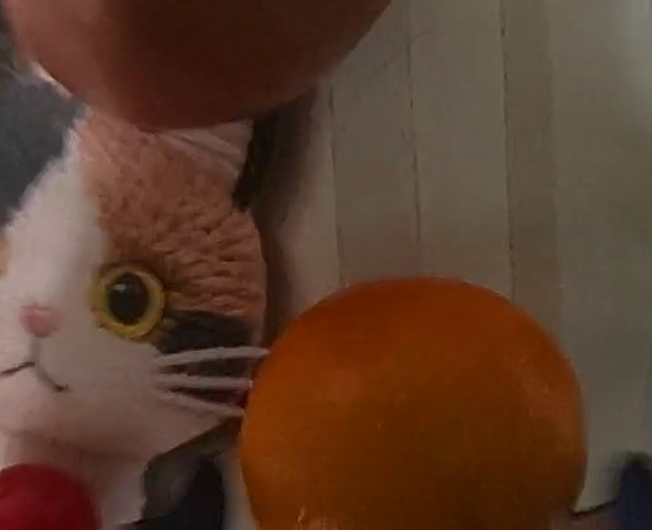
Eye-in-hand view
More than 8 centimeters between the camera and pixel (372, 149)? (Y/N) Y.
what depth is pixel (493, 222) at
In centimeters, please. 12.7 centimeters.
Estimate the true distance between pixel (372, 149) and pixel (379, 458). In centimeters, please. 6.2 centimeters.
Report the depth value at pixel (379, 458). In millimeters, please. 87 millimeters.
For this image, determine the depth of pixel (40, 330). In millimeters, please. 121 millimeters.
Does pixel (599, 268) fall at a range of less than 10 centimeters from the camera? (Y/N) N.
